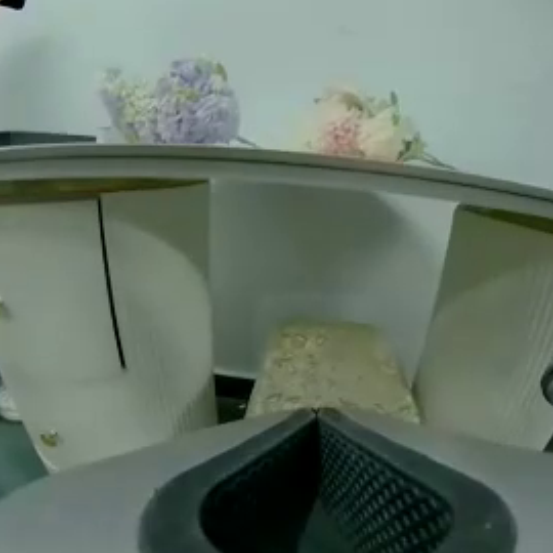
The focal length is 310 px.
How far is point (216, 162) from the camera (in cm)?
22.5
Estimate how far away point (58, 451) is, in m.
0.346
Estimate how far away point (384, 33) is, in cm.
63.6
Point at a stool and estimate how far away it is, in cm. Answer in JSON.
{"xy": [328, 367], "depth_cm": 49.9}
